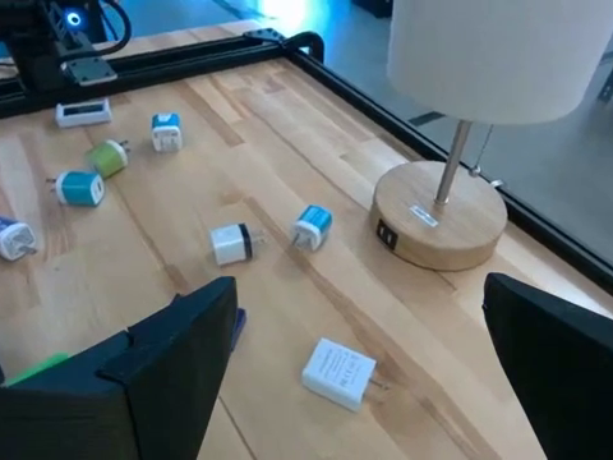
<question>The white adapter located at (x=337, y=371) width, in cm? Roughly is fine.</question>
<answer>4 centimeters</answer>
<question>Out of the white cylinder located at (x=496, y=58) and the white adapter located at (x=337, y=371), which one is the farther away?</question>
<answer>the white adapter</answer>
